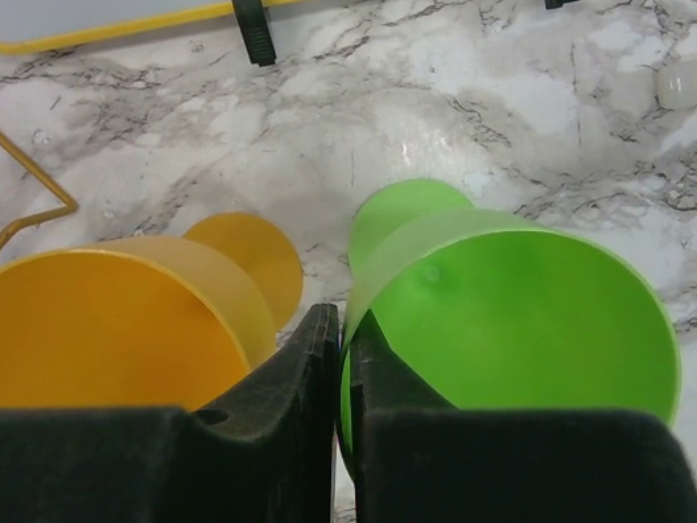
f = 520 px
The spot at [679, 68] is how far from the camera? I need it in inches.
10.4
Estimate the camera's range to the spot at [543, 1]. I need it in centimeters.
26.6
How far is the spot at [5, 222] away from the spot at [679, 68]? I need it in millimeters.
373
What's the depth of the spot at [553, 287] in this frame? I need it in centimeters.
17.5
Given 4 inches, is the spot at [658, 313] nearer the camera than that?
Nope.
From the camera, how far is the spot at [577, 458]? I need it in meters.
0.031
